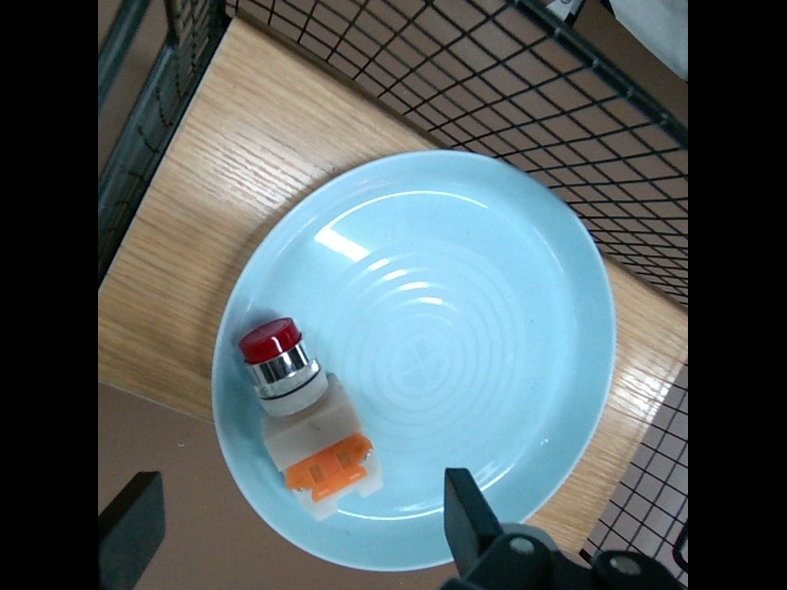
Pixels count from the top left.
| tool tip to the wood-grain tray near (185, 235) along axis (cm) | 3.0 |
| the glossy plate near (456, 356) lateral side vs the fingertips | right |
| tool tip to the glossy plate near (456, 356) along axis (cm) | 6.3 |
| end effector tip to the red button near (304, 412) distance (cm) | 2.7 |
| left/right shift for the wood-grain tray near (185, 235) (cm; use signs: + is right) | -4.9 |
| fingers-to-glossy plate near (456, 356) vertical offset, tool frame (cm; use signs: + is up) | +3.0 |
